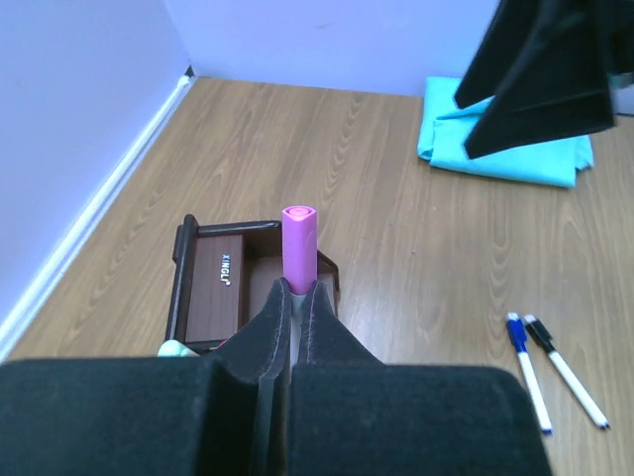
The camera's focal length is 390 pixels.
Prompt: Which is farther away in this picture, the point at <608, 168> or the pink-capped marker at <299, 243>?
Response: the point at <608, 168>

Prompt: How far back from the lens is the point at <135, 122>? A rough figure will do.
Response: 61 centimeters

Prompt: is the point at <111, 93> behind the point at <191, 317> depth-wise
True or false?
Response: true

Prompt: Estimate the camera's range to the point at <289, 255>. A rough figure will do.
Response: 14 centimeters

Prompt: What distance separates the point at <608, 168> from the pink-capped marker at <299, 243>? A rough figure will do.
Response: 52 centimeters

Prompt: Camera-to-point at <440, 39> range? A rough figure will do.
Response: 57 centimeters

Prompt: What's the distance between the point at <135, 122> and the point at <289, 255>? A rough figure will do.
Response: 58 centimeters

